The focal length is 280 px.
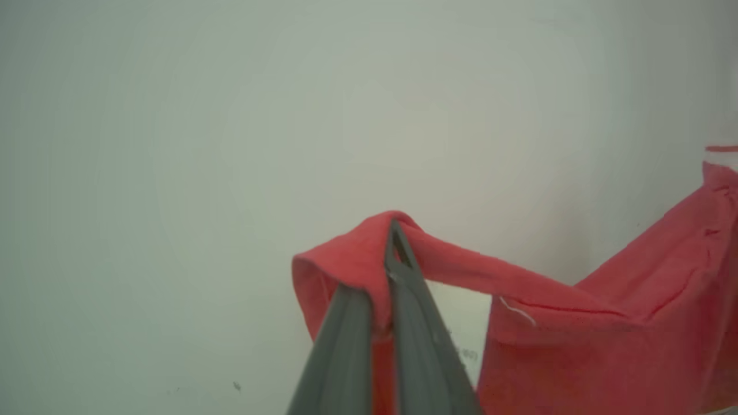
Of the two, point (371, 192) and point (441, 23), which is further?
point (441, 23)

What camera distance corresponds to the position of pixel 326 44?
0.225 m

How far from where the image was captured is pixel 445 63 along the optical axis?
0.264m

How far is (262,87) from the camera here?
0.673 feet

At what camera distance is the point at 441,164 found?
0.859ft

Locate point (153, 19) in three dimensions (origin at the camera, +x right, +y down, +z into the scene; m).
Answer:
(-0.157, -0.132, 0.196)

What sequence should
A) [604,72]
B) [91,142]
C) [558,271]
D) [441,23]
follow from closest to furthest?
[91,142] < [441,23] < [558,271] < [604,72]

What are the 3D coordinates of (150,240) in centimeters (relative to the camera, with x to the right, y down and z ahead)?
(-14.5, 2.7, 18.3)

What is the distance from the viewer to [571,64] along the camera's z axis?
0.404 metres

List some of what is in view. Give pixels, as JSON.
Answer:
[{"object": "garment", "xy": [605, 323]}]

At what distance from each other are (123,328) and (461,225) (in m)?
0.276

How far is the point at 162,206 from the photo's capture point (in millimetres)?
185

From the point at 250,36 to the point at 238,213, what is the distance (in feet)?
0.436

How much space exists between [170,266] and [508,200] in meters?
0.311

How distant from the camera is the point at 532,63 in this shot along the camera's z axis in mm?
330

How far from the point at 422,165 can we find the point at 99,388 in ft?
0.945

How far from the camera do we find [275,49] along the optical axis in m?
0.212

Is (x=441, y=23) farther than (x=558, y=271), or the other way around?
(x=558, y=271)
